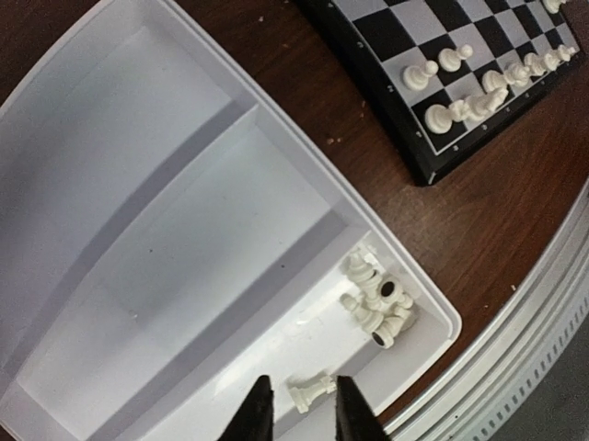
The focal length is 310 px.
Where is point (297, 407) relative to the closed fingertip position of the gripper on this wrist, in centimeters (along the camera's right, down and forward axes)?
(-0.4, 6.3, 8.7)

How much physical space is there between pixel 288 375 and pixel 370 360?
2.10 inches

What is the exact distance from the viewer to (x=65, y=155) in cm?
14.5

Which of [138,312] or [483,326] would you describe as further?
[483,326]

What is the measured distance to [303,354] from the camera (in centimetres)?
18.0

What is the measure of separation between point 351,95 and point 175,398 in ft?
0.723

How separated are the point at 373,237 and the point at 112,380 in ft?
0.611

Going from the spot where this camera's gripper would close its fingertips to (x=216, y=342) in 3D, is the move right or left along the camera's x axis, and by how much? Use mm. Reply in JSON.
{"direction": "left", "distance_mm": 52}

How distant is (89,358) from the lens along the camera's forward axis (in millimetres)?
157

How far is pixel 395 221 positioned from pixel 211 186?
111mm

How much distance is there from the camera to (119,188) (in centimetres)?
15.4

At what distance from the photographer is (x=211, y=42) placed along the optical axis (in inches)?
4.77

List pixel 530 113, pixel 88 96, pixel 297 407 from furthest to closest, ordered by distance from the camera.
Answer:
pixel 530 113
pixel 297 407
pixel 88 96

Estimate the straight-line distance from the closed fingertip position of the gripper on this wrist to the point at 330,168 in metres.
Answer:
0.091

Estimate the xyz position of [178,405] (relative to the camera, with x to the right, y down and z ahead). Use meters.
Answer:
(-0.081, 0.114, 0.168)

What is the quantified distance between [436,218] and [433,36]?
122 millimetres

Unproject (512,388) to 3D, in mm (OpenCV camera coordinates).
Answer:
(199, 150, 222)

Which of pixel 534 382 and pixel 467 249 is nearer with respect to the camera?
pixel 467 249

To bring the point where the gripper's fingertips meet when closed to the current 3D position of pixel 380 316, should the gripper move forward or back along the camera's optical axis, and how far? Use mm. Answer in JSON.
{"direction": "forward", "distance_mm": 79}

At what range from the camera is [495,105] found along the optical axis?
0.148 meters

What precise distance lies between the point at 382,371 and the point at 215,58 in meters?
0.194

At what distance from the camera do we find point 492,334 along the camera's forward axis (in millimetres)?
211

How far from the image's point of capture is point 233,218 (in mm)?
167

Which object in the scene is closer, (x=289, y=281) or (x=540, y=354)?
(x=289, y=281)

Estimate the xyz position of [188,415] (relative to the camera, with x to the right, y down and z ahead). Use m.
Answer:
(-0.076, 0.123, 0.170)

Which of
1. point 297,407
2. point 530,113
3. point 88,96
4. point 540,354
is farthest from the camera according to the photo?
point 540,354

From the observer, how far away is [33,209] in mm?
143
